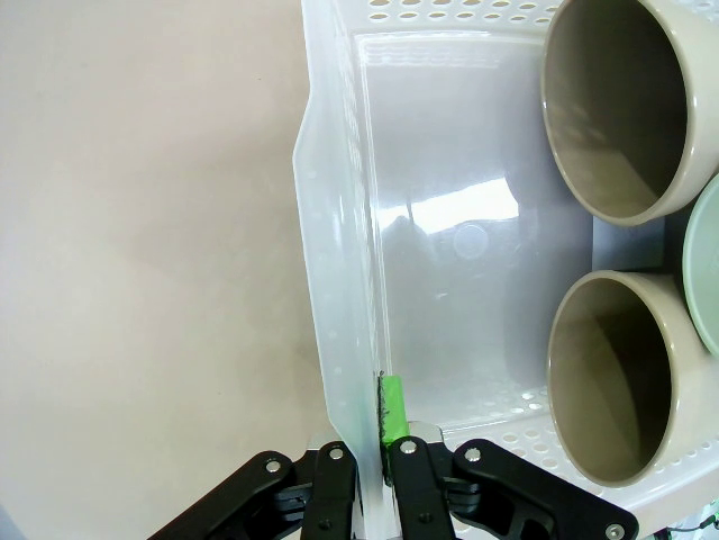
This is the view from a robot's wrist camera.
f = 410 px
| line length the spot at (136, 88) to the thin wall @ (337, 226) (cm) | 14.1 |
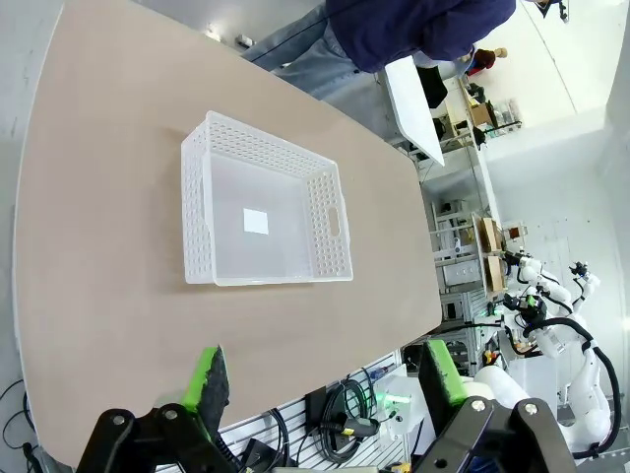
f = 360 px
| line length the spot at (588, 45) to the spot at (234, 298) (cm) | 496.3 |
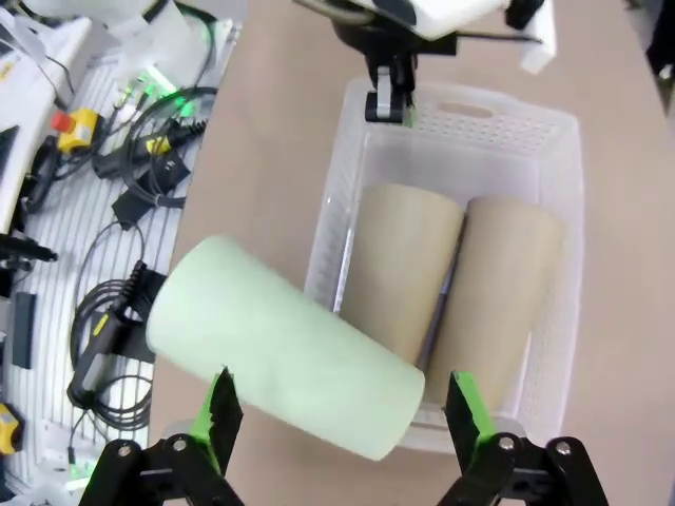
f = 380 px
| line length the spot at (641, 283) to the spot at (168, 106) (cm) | 73.2 |
